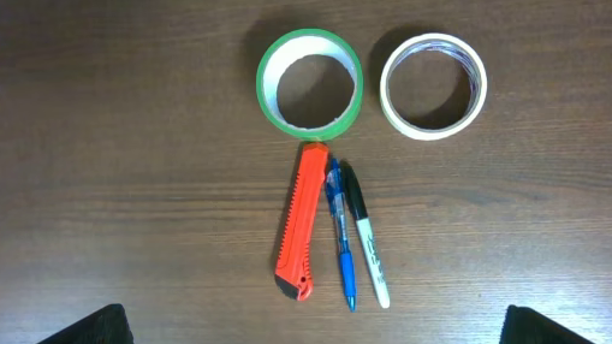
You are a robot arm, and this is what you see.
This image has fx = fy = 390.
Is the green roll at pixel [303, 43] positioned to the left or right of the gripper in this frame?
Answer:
Looks like left.
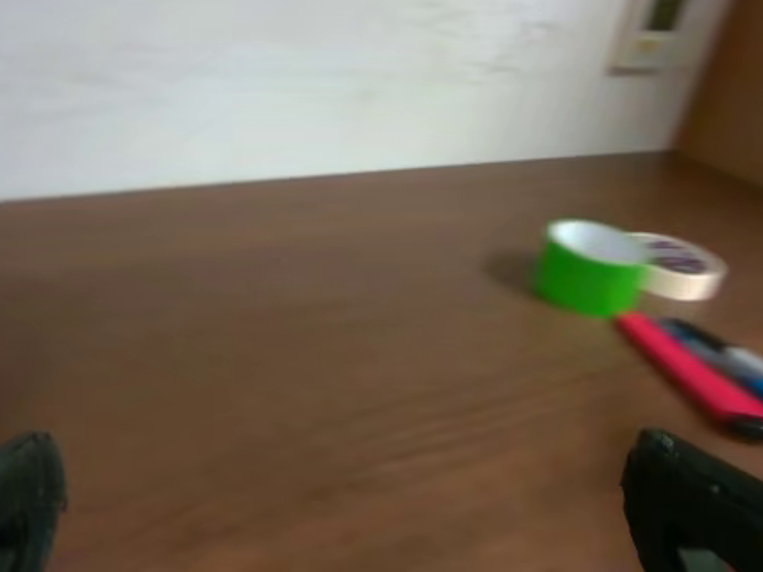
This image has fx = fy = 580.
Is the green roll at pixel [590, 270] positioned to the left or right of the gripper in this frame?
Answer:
Looks like right.
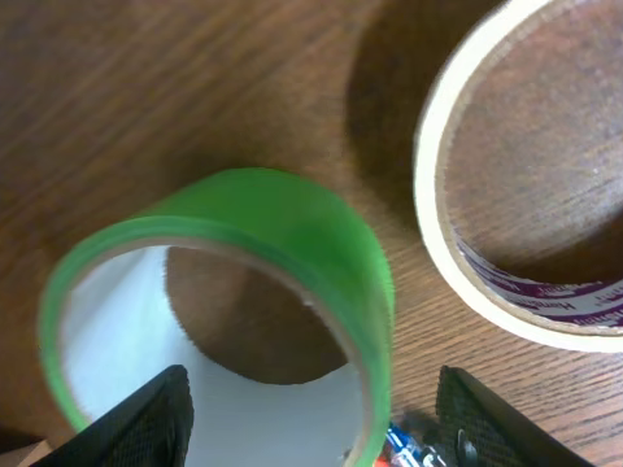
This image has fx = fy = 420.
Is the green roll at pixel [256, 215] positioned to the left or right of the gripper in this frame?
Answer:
Looks like left.
